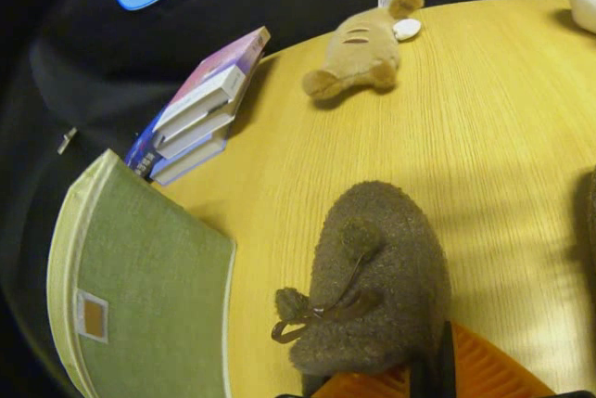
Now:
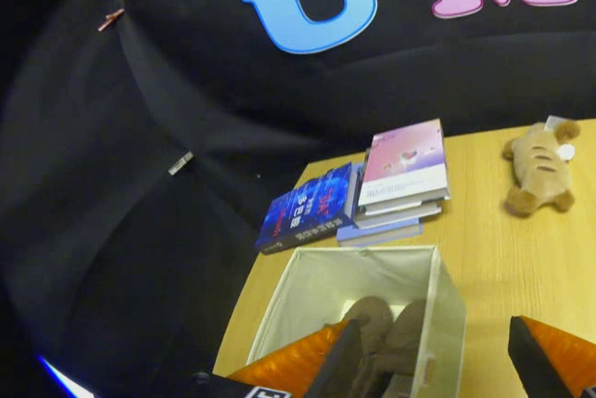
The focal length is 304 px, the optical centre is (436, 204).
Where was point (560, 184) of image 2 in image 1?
[373, 56]
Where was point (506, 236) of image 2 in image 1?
[303, 135]
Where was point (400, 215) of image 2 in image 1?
[196, 134]
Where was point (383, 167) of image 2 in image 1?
[189, 87]
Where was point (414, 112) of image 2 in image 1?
[254, 29]
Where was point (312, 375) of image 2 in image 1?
on the gripper
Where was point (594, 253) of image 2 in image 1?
[417, 144]
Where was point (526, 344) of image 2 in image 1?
on the gripper
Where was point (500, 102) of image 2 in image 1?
out of view
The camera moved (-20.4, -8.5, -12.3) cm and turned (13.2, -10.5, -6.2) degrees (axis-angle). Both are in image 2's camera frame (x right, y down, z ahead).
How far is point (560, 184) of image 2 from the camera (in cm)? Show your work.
Match in image 1: (373, 56)
Lens distortion: too large to triangulate
Depth ≈ 48.0 cm
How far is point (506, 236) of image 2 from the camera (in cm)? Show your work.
Match in image 1: (303, 135)
Lens distortion: too large to triangulate
Depth ≈ 49.3 cm
